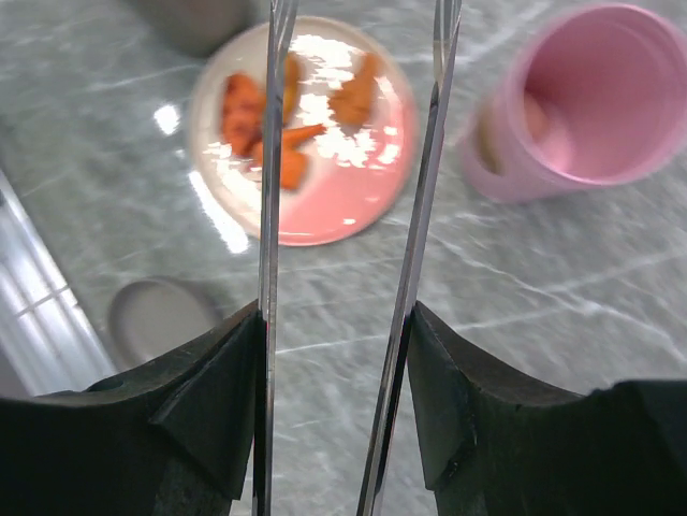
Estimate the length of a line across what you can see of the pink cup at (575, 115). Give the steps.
Real size ≈ 9.9 cm
Opposite edges: (559, 21), (588, 188)
Apparent size = √((588 - 559)² + (188 - 21)²) = 169 px
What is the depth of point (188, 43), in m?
0.371
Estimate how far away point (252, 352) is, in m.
0.120
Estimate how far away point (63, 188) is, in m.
0.415
